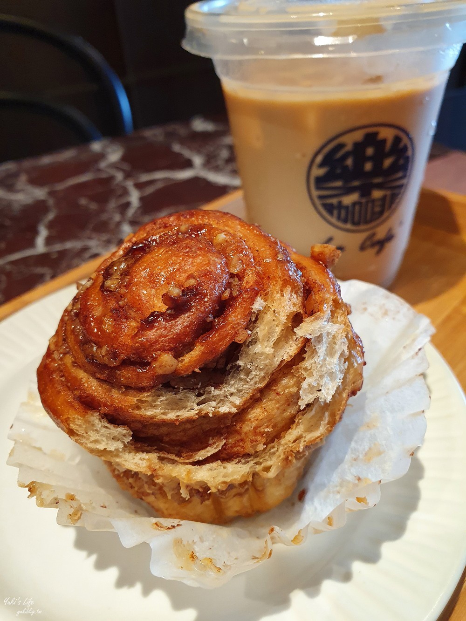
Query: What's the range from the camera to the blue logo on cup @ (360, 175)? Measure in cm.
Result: Approx. 25.1 centimetres
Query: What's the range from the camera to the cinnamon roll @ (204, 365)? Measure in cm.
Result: Approx. 18.2 centimetres
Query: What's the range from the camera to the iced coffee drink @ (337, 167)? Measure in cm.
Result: Approx. 25.0 centimetres
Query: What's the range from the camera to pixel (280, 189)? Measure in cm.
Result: Approx. 26.1 centimetres
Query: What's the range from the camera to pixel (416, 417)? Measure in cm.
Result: Approx. 19.9 centimetres
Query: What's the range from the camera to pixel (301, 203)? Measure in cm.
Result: Approx. 26.0 centimetres
